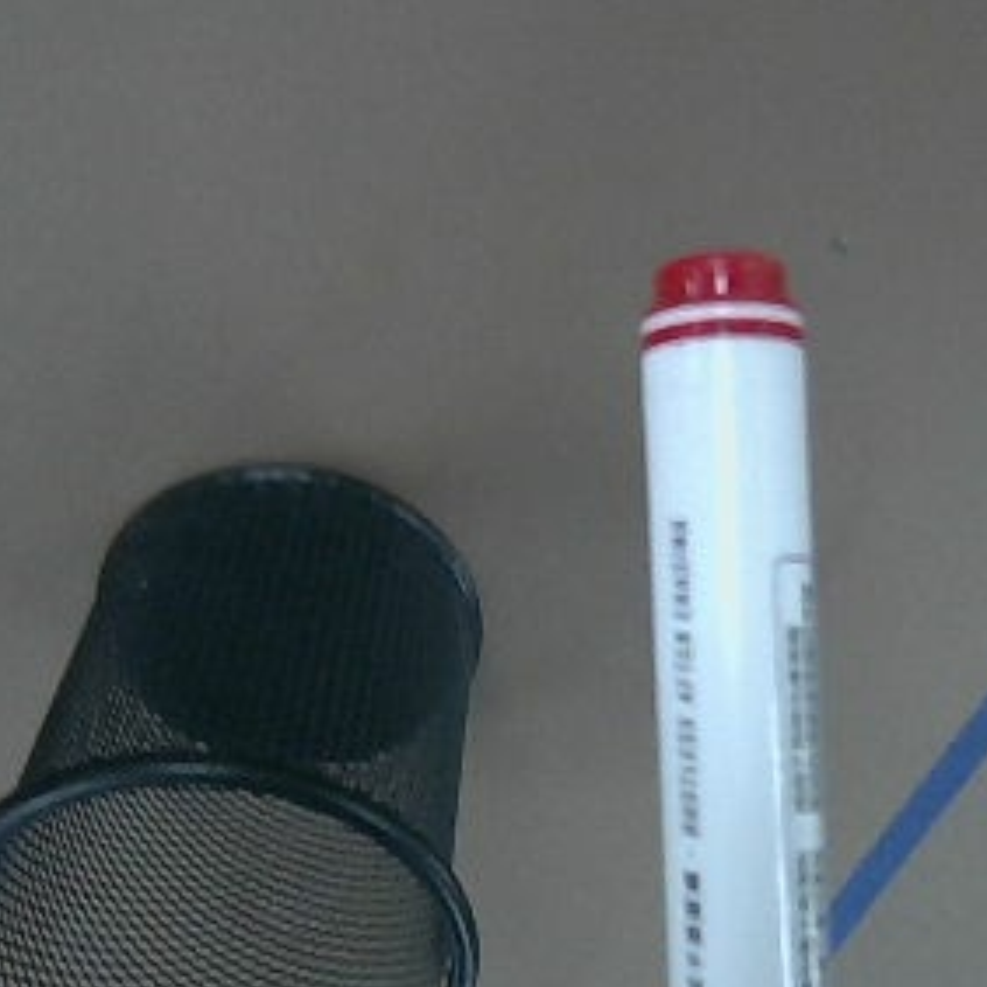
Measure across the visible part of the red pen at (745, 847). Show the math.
Real size ≈ 1.3 cm
Endpoints: (667, 851), (824, 844)
Size in the image = √((824 − 667)² + (851 − 844)²) = 157 px
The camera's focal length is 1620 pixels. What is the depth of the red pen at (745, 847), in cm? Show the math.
Depth = focal length × real size / size in the image = 1620 × 1.3 / 157 = 13.4 cm
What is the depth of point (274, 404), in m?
0.326
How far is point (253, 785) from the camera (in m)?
0.254
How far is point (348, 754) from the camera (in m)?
0.272
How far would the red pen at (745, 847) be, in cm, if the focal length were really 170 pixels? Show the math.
Depth = focal length × real size / size in the image = 170 × 1.3 / 157 = 1.4 cm
